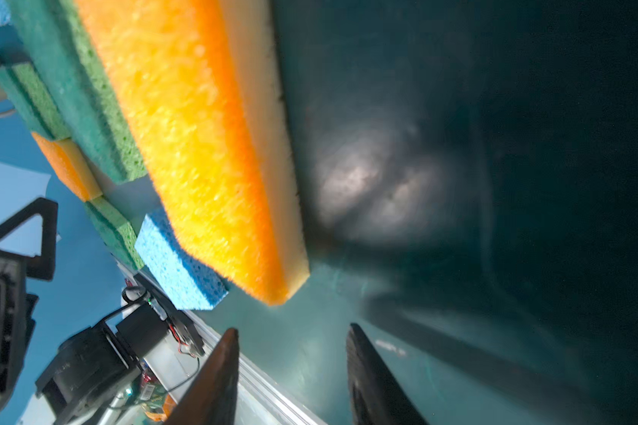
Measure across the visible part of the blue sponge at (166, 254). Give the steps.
Actual size ~ 7.8 cm
Edge pixels: (142, 224), (211, 309)
Size in pixels = sqrt((211 - 142)**2 + (309 - 224)**2) = 109 px
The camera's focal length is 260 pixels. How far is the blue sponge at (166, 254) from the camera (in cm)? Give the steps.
Depth = focal length * actual size / size in pixels = 260 * 7.8 / 109 = 18.6 cm
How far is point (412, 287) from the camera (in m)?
0.08
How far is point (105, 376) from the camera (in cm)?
33.5
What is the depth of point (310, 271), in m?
0.11
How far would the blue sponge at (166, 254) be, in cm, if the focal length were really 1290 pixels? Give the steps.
Depth = focal length * actual size / size in pixels = 1290 * 7.8 / 109 = 92.3 cm
